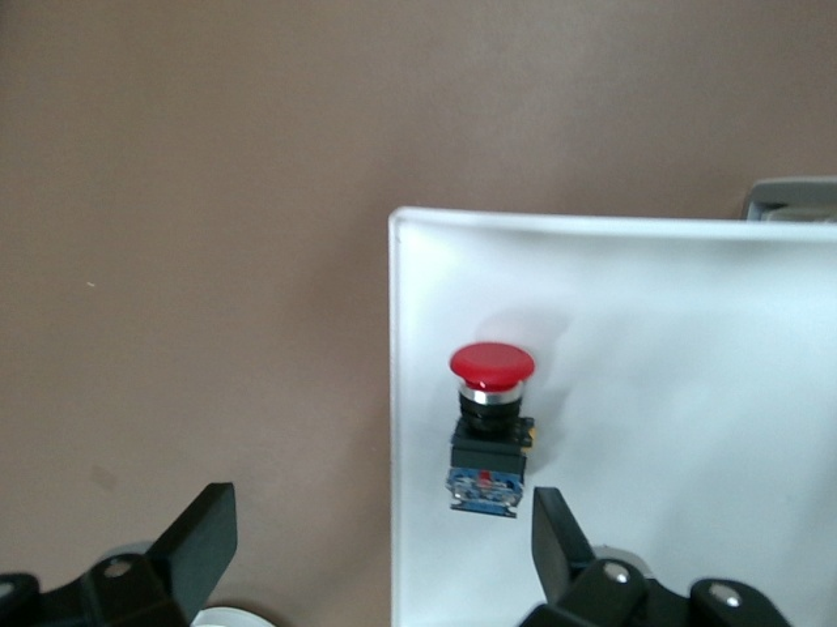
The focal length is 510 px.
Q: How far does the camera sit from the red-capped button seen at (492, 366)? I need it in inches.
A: 8.9 in
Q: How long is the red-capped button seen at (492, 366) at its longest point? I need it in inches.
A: 1.5 in
